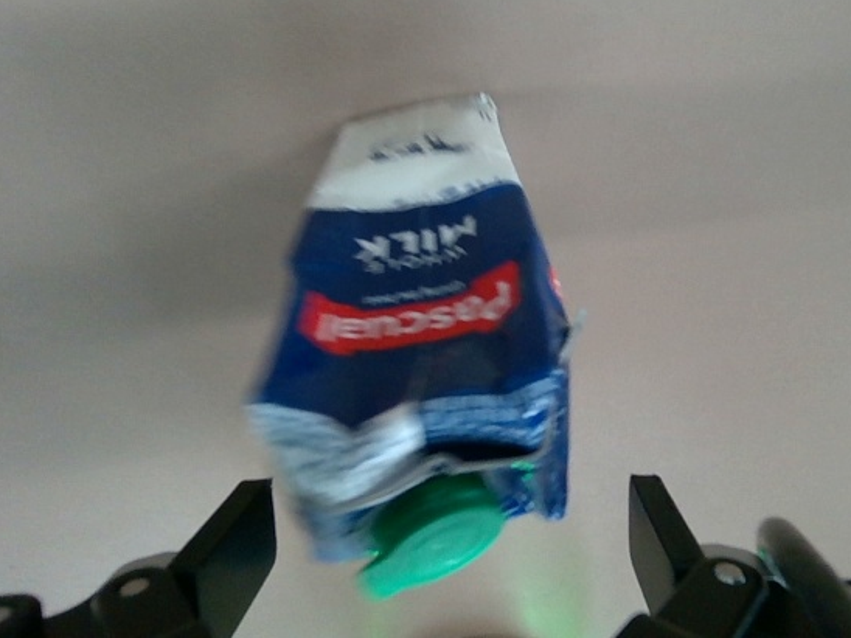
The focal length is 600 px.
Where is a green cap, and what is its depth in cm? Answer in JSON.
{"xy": [441, 525], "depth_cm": 12.7}
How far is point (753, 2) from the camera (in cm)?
27.5
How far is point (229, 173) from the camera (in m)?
0.287
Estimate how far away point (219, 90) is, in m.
0.268
